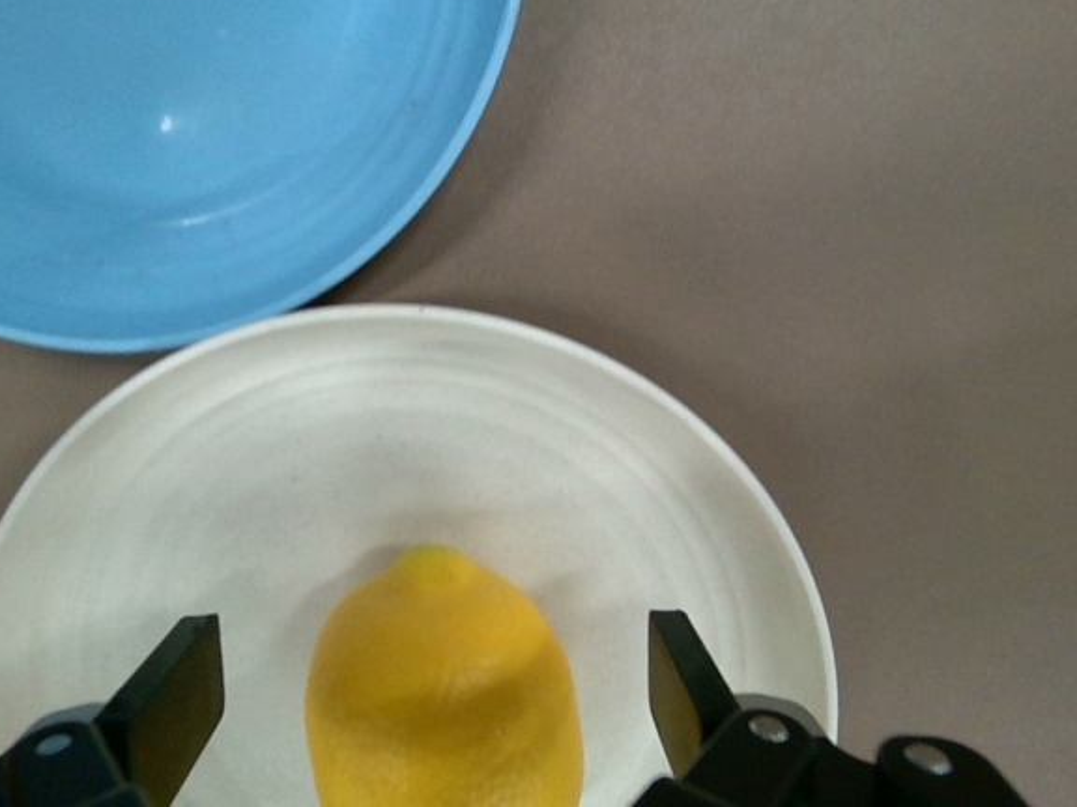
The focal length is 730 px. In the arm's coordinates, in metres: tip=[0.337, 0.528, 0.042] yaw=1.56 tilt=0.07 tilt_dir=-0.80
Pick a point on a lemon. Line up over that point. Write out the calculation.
Lemon: pixel (442, 686)
Going straight down, the gripper lands at: (437, 616)
Gap right in the image ≈ 0.001 m
Gap up in the image ≈ -0.011 m
Image right, in the arm's axes = (cos(yaw), sin(yaw)) = (cos(1.56), sin(1.56)) = (0.011, 1.000)
Image up, in the arm's axes = (-sin(yaw), cos(yaw)) = (-1.000, 0.011)
Move = gap right · image right + gap up · image up = 0.001 · (0.011, 1.000) + (-0.011) · (-1.000, 0.011) = (0.011, 0.001) m
New position = tip + move = (0.337, 0.528) + (0.011, 0.001) = (0.348, 0.529) m
Distance to move = √(0.011² + 0.001²) = 0.011 m
Lined up already (within 0.02 m)? 0.011 < 0.02, so yes
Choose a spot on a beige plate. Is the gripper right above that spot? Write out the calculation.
Beige plate: pixel (386, 413)
Going straight down, the gripper lands at: (437, 616)
Gap right in the image ≈ -0.015 m
Gap up in the image ≈ 0.041 m
Image right, in the arm's axes = (cos(yaw), sin(yaw)) = (cos(1.56), sin(1.56)) = (0.011, 1.000)
Image up, in the arm's axes = (-sin(yaw), cos(yaw)) = (-1.000, 0.011)
Move = gap right · image right + gap up · image up = -0.015 · (0.011, 1.000) + 0.041 · (-1.000, 0.011) = (-0.041, -0.015) m
New position = tip + move = (0.337, 0.528) + (-0.041, -0.015) = (0.296, 0.513) m
Distance to move = √((-0.041)² + (-0.015)²) = 0.044 m
Lined up (within 0.02 m)? 0.044 ≥ 0.02, so no
